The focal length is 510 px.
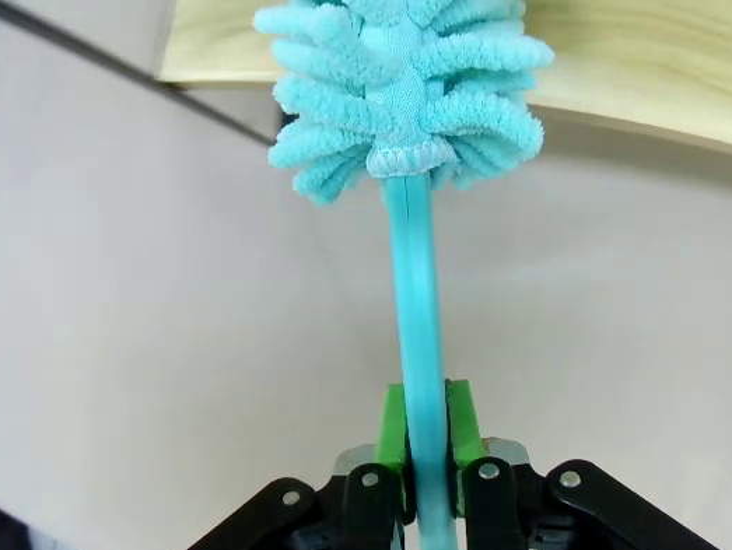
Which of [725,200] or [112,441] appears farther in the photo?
[112,441]

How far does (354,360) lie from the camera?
34.0cm

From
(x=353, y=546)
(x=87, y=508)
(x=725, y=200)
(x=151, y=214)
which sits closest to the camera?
(x=353, y=546)

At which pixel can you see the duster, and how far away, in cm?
(398,48), 10.3 cm

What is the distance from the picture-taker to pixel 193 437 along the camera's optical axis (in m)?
0.37

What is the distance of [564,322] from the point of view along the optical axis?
31.5 cm

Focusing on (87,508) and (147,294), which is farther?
(87,508)

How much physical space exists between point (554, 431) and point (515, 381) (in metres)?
0.05

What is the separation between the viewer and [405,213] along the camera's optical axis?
0.11 meters

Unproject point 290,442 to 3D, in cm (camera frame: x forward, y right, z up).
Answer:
(35.2, -5.6, -12.1)

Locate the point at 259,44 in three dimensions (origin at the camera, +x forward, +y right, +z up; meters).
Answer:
(0.172, -0.040, 0.085)

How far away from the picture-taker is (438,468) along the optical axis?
11.6 centimetres

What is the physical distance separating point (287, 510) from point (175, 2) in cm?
18.9

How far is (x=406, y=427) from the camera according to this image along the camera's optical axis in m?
0.12

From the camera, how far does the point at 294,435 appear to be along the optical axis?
13.83 inches

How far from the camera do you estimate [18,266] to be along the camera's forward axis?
385mm

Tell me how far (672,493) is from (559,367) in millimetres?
144

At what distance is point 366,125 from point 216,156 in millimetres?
270
